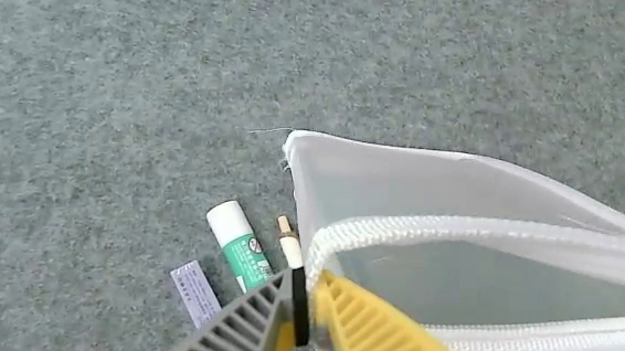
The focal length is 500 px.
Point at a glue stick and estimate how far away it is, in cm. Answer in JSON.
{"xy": [241, 246], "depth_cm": 27.3}
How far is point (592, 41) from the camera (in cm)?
40.3
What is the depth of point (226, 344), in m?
0.096
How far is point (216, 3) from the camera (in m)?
0.339
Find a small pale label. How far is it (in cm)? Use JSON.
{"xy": [196, 291], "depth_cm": 26.2}
